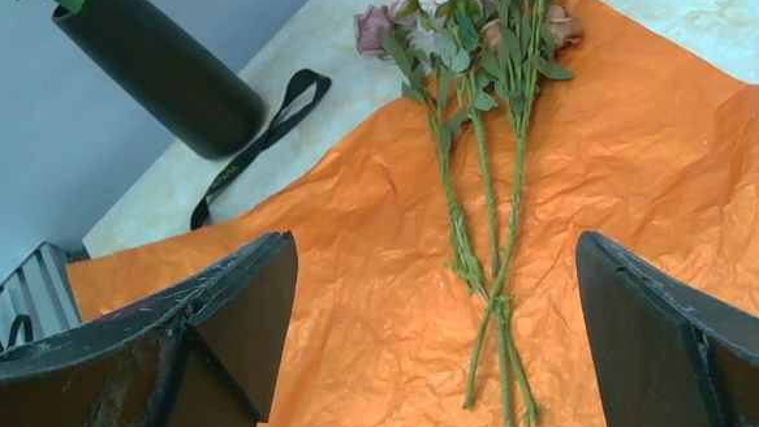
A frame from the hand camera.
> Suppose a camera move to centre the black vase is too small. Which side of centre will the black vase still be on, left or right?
left
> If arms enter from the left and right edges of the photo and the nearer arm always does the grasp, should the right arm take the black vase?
no
